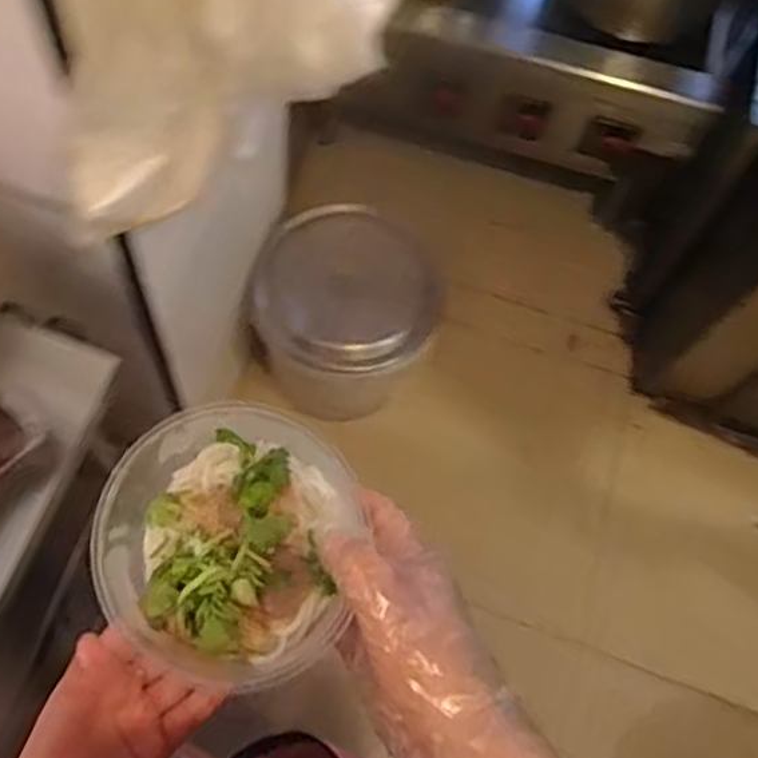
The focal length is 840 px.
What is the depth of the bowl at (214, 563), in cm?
46.7
